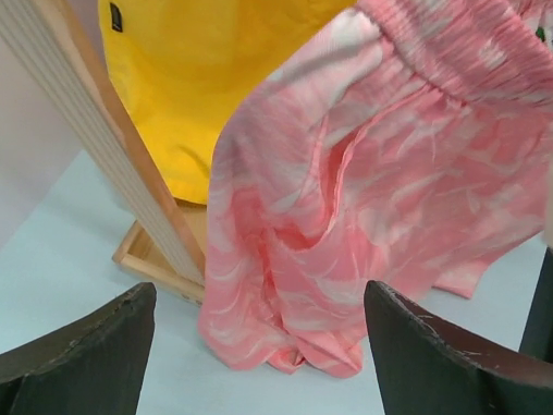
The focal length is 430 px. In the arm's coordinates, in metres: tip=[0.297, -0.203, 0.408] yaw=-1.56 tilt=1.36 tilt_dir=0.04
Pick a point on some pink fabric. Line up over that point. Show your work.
Pink fabric: at (429, 86)
Where the gripper would land: (303, 410)
Offset right in the picture: about 0.073 m
Offset up in the picture: about 0.086 m
Picture right, in the arm's axes = (cos(yaw), sin(yaw)) = (cos(-1.56), sin(-1.56)) = (0.011, -1.000)
Picture up, in the arm's axes = (-sin(yaw), cos(yaw)) = (1.000, 0.011)
Move = offset right * picture right + offset up * picture up = 0.073 * (0.011, -1.000) + 0.086 * (1.000, 0.011) = (0.087, -0.072) m
Target = tip + move = (0.297, -0.203) + (0.087, -0.072) = (0.384, -0.275) m
Distance to move = sqrt(0.087^2 + (-0.072)^2) = 0.113 m
Lined up before moving (within 0.02 m)? 0.113 >= 0.02, so no
